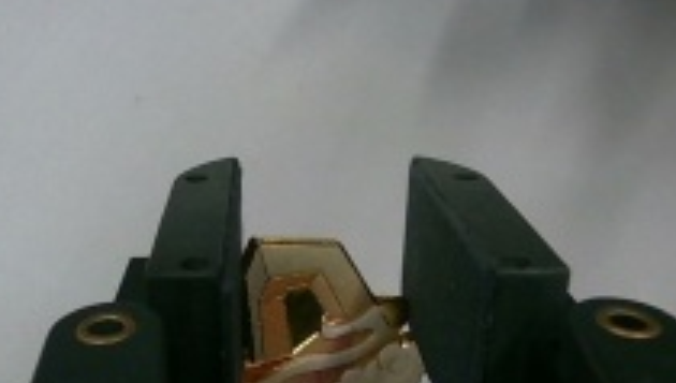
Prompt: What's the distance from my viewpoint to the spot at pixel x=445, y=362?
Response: approximately 8.8 cm

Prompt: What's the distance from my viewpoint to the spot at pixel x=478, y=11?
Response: approximately 23.0 cm

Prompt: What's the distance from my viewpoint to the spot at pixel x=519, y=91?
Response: approximately 21.3 cm

